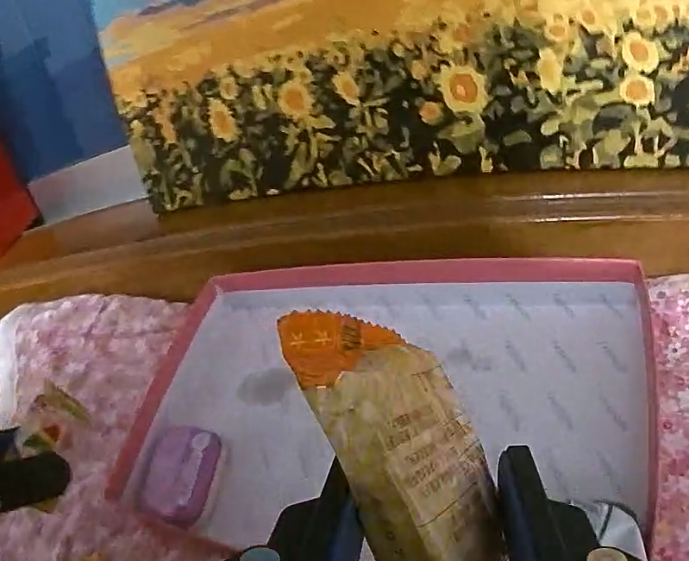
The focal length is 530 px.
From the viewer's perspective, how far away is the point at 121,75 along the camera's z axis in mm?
378

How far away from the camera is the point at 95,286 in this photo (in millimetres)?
439

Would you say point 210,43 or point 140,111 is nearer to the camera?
point 210,43

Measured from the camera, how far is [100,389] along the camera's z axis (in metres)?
0.381

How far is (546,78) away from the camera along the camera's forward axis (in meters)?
0.269

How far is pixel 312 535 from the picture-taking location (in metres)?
0.081

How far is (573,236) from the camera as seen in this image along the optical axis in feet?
0.907

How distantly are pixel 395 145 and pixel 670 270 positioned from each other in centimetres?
18.4

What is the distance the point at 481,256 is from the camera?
0.990 ft

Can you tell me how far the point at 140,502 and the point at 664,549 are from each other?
0.270 meters

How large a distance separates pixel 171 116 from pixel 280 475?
0.897 ft

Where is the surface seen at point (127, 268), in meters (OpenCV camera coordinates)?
(-0.182, -0.012, 0.416)

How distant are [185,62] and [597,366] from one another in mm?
336

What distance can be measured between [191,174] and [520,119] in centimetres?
25.0

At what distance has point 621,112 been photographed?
0.260m

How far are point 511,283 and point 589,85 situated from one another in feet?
0.404

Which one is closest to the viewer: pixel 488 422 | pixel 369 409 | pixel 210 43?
pixel 369 409

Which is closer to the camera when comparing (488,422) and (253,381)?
(488,422)

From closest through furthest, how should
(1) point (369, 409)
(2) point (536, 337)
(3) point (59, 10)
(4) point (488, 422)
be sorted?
1. (1) point (369, 409)
2. (4) point (488, 422)
3. (2) point (536, 337)
4. (3) point (59, 10)

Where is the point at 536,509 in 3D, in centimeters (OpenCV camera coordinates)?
(3.2, 4.0, 8.1)

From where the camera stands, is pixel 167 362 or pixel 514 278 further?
pixel 167 362

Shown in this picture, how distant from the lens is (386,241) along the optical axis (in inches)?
12.59

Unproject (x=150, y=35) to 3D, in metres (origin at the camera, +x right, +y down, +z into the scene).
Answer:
(-0.151, -0.182, 0.350)
